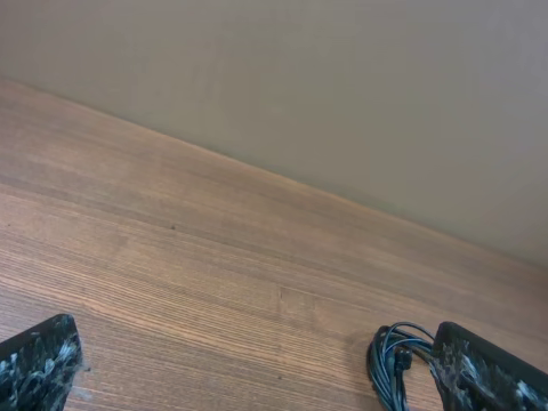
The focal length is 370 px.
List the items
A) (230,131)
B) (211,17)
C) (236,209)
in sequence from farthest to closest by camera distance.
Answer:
(230,131), (211,17), (236,209)

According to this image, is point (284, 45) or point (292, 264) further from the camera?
point (284, 45)

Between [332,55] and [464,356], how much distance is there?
536 millimetres

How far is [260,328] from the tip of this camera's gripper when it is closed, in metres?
0.25

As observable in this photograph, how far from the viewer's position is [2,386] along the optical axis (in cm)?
6.7

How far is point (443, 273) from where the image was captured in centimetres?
55.5

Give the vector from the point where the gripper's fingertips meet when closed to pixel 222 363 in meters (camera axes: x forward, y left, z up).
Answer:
(0.190, 0.036, -0.089)

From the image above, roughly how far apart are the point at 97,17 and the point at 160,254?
1.262ft

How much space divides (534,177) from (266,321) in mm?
571

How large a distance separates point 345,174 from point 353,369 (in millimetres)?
378

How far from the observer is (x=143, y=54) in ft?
1.80

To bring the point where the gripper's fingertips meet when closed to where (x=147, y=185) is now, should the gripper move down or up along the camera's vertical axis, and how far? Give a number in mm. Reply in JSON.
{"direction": "up", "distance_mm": 59}

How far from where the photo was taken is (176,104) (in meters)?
0.59

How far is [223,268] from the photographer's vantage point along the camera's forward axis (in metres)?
0.38

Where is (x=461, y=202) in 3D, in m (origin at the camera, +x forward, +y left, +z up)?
(0.674, -0.337, 0.005)

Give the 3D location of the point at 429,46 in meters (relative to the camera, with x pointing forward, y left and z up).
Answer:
(0.545, -0.227, 0.232)

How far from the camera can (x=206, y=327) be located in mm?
309

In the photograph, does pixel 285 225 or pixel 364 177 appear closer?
pixel 285 225

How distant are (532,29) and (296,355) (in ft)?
1.83

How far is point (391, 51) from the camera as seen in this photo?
21.63 inches

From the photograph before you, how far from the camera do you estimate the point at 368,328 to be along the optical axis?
1.266 feet

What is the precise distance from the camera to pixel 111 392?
9.29 inches

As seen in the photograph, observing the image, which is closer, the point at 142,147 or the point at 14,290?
the point at 14,290

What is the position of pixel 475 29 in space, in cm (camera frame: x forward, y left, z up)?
(53.4, -28.7, 25.2)

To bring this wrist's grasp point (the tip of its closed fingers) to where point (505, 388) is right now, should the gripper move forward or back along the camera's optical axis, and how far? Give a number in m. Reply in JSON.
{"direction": "back", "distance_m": 0.025}

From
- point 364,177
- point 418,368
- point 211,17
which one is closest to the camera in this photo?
point 418,368

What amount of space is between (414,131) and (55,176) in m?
0.52
